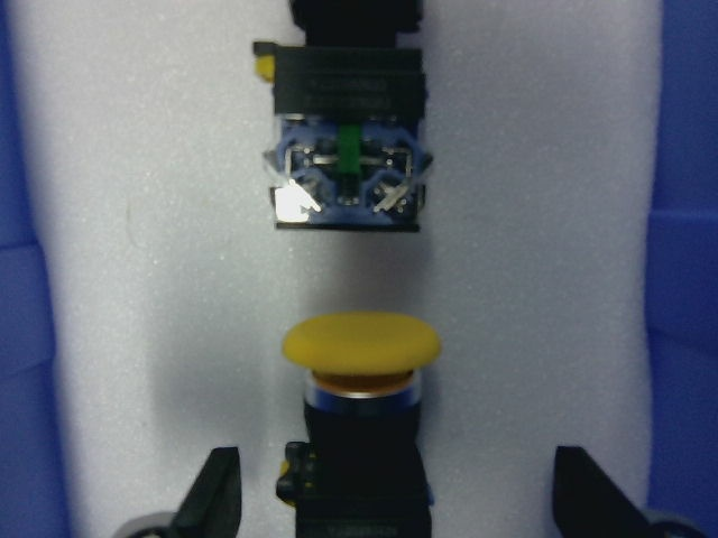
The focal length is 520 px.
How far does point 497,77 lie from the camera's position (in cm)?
13.9

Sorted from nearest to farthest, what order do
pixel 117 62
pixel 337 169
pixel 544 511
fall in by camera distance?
pixel 337 169 < pixel 117 62 < pixel 544 511

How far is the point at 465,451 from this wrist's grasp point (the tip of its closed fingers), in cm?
1.9

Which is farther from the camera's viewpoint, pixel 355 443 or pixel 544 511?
pixel 544 511

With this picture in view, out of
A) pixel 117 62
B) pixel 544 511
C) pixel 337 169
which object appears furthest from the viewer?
pixel 544 511

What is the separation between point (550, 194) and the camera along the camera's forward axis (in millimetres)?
144

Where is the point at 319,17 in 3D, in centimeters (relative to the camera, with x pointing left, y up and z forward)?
(0.9, 5.4, 11.1)

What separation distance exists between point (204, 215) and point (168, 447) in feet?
0.23

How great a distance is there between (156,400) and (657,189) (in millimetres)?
152

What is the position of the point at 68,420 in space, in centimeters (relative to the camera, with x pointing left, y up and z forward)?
(8.5, -4.4, 15.1)

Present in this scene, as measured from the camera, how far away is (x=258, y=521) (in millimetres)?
156

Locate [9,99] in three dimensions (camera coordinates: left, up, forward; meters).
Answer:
(0.093, 0.045, 0.136)

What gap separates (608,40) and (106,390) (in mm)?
169

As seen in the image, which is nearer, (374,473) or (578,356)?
(374,473)

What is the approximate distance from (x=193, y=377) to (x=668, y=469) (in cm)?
13.7

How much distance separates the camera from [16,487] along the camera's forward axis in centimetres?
13.4

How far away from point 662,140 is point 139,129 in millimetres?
139

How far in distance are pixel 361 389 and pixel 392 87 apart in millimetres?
67

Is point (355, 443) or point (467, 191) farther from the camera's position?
point (467, 191)

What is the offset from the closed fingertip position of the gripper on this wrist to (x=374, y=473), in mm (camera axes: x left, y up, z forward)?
(10, 9, -36)

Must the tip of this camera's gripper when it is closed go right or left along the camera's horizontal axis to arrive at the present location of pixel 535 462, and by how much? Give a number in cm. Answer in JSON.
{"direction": "right", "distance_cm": 4.0}

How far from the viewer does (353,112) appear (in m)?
0.11

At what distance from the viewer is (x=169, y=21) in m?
0.14

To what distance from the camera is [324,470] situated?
0.13 meters

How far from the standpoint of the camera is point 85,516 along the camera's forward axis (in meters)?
0.15

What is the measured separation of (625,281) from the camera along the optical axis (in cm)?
14.7
